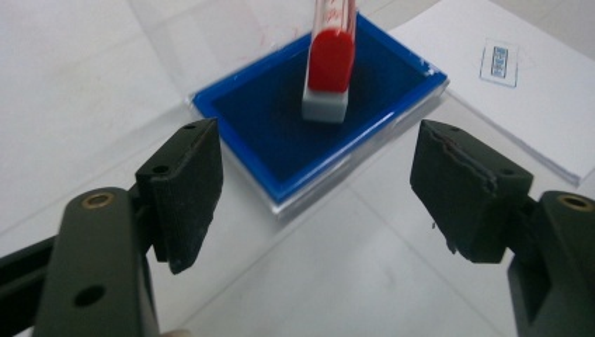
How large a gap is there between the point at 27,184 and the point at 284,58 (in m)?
0.16

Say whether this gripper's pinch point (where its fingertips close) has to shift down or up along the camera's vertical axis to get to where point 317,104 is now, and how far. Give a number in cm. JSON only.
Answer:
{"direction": "up", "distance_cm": 2.9}

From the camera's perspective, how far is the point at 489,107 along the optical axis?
0.636ft

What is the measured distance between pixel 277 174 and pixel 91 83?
145mm

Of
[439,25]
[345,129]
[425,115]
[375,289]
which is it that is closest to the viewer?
[375,289]

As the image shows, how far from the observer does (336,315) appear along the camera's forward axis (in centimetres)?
13.7

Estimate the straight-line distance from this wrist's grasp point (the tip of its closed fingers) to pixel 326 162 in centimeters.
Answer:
5.1

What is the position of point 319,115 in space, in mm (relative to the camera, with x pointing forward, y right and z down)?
(167, 12, -29)

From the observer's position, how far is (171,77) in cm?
20.2

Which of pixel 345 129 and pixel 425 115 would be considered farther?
pixel 425 115

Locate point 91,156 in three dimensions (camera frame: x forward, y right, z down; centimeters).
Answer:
(17.3, -11.8, -0.7)

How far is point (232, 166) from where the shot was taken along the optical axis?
6.74 inches

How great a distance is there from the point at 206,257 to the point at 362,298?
0.08m

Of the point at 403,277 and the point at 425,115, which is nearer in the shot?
the point at 403,277

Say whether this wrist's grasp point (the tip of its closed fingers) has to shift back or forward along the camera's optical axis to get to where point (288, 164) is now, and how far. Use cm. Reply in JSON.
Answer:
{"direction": "forward", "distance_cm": 4.8}

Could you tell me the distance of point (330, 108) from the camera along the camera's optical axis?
16.2 centimetres

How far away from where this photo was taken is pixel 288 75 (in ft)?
0.61

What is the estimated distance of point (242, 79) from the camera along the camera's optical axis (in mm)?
182

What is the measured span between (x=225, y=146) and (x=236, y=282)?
69 mm

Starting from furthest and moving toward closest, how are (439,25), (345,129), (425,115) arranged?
1. (439,25)
2. (425,115)
3. (345,129)

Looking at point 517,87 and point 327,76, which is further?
point 517,87

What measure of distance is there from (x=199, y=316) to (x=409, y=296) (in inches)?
3.78

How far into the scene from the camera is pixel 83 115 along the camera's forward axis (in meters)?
0.19

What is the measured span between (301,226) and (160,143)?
9.5cm

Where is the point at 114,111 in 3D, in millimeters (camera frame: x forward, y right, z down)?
(188, -114, -35)

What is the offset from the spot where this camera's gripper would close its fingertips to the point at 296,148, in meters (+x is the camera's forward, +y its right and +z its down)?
(0.053, -0.005, -0.006)

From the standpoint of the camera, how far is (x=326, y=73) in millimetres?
149
